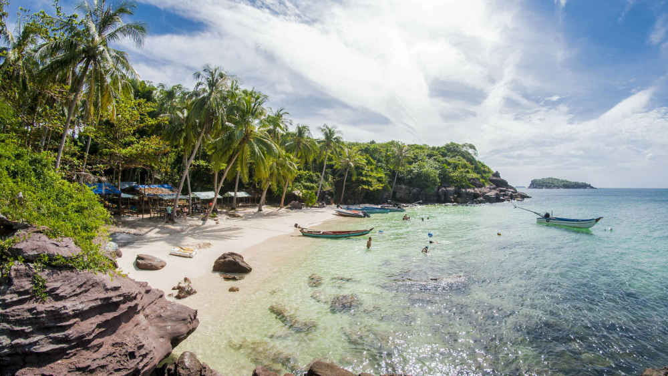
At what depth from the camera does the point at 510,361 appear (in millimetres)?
6801

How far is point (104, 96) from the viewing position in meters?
13.9

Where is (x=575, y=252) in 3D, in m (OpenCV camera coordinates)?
(16.27, 4.36, 18.00)

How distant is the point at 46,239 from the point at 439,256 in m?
16.3

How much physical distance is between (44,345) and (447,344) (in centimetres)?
852

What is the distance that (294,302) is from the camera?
917cm

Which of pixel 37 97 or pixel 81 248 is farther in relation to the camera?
pixel 37 97

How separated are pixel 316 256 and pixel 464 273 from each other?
24.8 ft

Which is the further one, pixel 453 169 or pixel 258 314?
pixel 453 169

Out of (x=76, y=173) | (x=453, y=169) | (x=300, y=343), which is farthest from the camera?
(x=453, y=169)

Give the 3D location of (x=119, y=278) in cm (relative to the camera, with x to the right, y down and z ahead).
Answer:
(-479, 203, 596)

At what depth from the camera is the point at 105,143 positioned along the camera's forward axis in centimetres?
1744

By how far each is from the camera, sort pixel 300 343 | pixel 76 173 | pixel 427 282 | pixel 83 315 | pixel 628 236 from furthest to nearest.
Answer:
pixel 628 236
pixel 76 173
pixel 427 282
pixel 300 343
pixel 83 315

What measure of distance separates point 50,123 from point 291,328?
1737cm

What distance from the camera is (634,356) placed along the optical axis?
281 inches

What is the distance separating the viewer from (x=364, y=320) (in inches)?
328

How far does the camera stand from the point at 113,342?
502cm

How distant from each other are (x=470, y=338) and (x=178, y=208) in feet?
74.6

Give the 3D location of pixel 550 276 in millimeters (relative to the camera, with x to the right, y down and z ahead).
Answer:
(10647, 4331, 13125)

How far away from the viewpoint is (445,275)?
12539mm

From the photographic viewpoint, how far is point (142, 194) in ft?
70.9

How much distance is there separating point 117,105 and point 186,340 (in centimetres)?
1805
